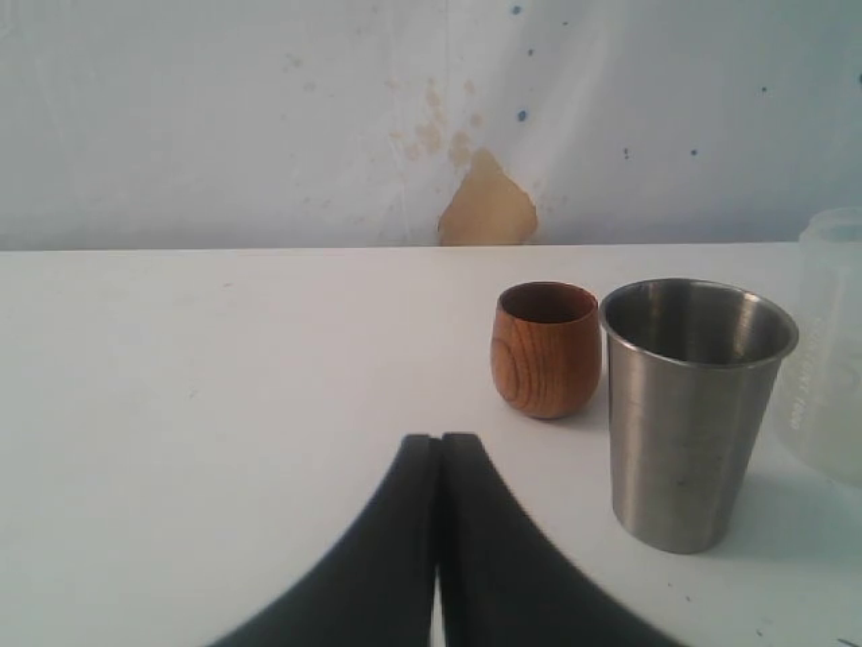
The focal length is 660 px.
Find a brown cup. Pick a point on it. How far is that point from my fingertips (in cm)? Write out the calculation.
Where the fingertips would meet: pixel (438, 470), depth ≈ 12.0 cm
Brown cup: pixel (546, 343), depth ≈ 40.4 cm
Forward = object depth - fingertip depth = 40.4 - 12.0 = 28.4 cm
Right of the fingertips ≈ 7.0 cm
Down from the fingertips ≈ -0.2 cm
Distance = √(forward² + right² + down²) = √(28.4² + 7.0² + (-0.2)²) = 29.3 cm
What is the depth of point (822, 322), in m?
0.366
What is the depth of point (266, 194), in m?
0.738
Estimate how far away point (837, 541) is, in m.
0.348
